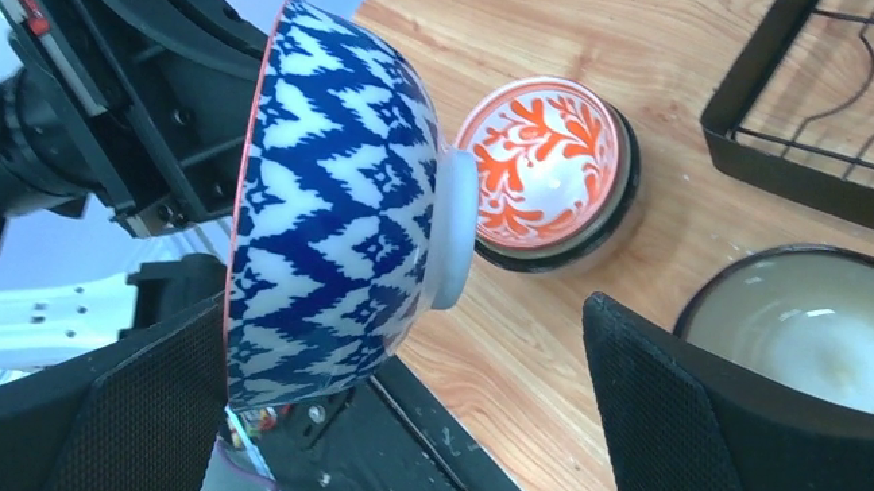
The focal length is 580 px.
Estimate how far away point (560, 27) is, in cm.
50.9
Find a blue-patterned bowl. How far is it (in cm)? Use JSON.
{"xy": [355, 204], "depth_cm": 12.0}
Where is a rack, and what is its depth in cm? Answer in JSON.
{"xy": [859, 109], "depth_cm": 35.5}
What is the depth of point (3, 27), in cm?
54.4
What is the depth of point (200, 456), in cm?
12.1
